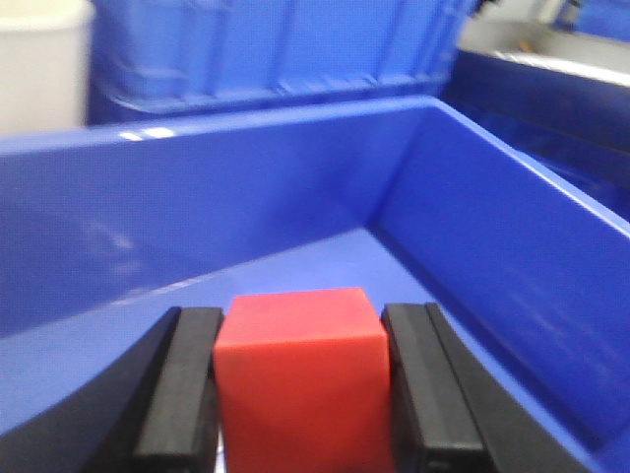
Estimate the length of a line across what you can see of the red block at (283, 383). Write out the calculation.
Real size ≈ 3.2 cm
Opposite edges: (217, 387), (388, 379)
Size in the image = √((388 − 217)² + (387 − 379)²) = 171 px
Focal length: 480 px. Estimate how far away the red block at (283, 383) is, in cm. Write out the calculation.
Distance from the camera = focal length × real size / size in the image = 480 × 3.2 / 171 = 9.0 cm
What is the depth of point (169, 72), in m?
0.393
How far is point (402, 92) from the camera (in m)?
0.589
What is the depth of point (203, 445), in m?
0.074
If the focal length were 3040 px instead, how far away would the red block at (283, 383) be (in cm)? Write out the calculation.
Distance from the camera = focal length × real size / size in the image = 3040 × 3.2 / 171 = 56.9 cm
